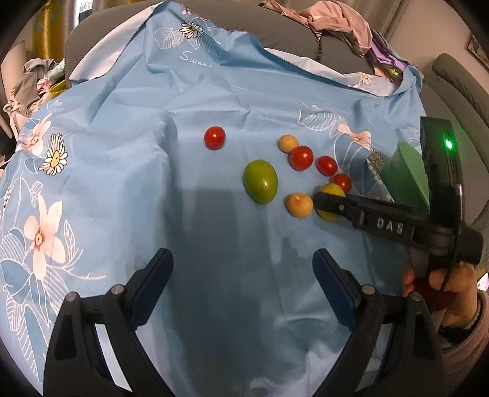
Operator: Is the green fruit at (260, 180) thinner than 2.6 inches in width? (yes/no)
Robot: Yes.
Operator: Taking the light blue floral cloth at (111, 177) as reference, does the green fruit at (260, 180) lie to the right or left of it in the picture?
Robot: right
